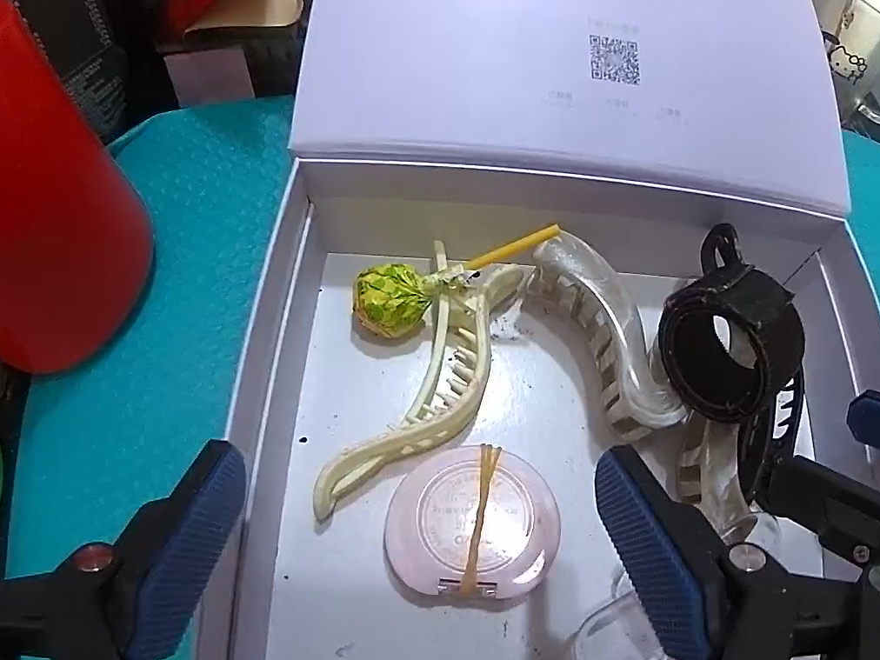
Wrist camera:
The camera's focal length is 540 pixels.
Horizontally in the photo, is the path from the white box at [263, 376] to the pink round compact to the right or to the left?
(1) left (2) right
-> 2
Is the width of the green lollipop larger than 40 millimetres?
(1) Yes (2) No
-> 2
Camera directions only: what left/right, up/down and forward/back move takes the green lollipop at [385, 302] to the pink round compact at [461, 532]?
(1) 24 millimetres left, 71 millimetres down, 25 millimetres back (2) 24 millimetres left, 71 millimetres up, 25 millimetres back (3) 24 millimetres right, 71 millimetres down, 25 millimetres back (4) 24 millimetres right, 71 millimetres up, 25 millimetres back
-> 3
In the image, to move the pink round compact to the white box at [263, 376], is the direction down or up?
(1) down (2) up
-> 2
